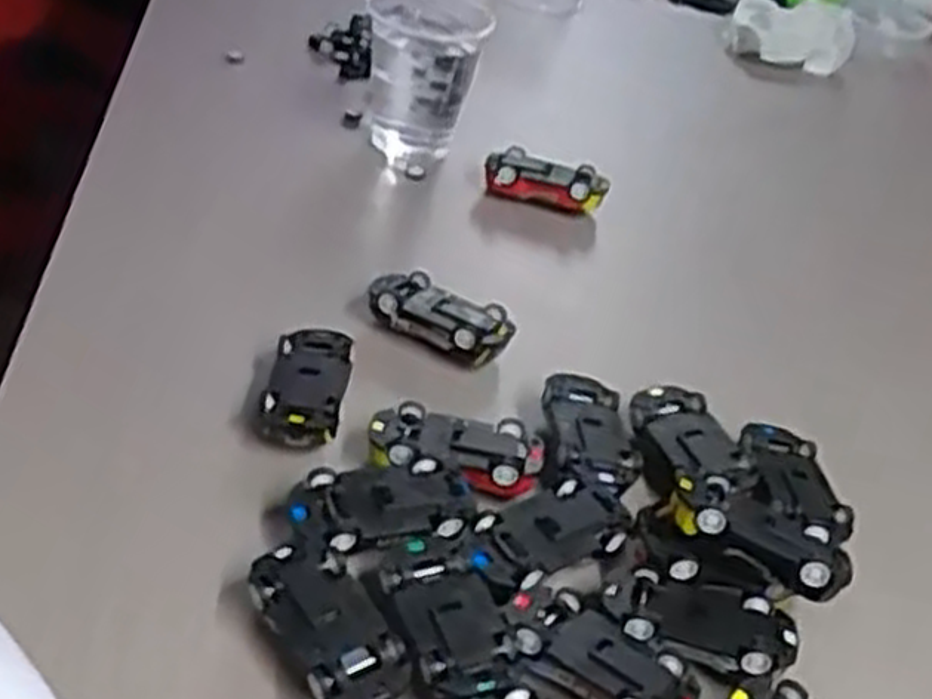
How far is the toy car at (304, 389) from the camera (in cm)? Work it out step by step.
Endpoints: (318, 328), (290, 448)
Physical size ≈ 4.8 cm
Apparent size = sqrt((318 - 290)^2 + (448 - 328)^2) = 123 px
Focal length ≈ 1170 px
Depth = focal length * physical size / apparent size = 1170 * 4.8 / 123 = 45.7 cm
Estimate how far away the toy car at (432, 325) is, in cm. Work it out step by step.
Endpoints: (369, 284), (507, 345)
Physical size ≈ 6.5 cm
Apparent size = sqrt((507 - 369)^2 + (345 - 284)^2) = 151 px
Depth = focal length * physical size / apparent size = 1170 * 6.5 / 151 = 50.4 cm
